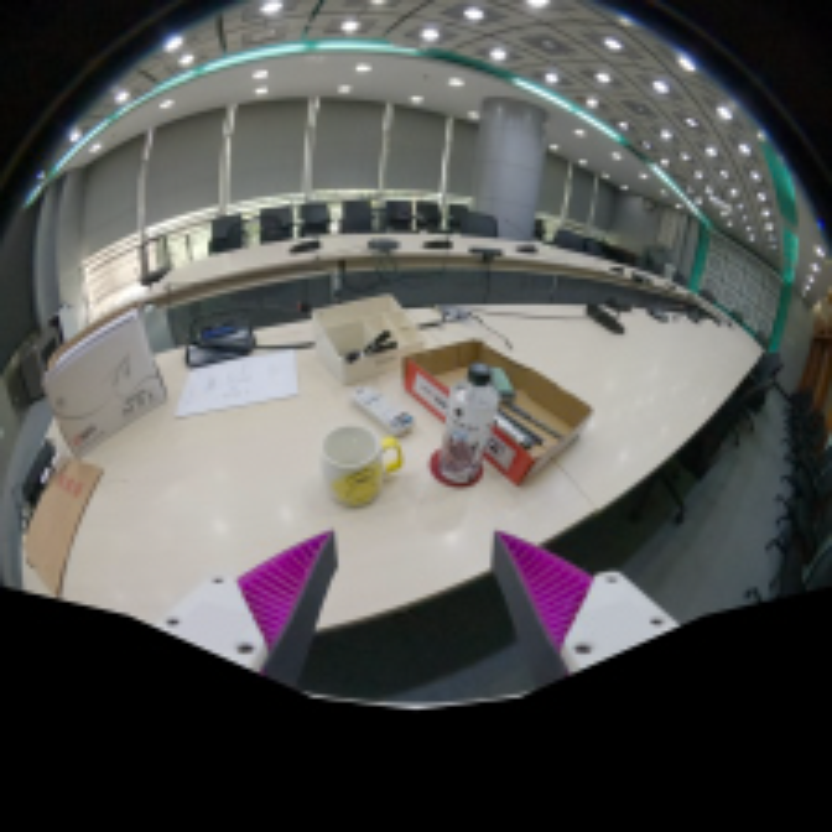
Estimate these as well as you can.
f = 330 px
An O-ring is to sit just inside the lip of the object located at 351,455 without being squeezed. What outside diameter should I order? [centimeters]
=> 7.0 centimeters.
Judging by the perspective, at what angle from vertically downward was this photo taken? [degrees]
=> 51 degrees.
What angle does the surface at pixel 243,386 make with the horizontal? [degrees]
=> 0 degrees.
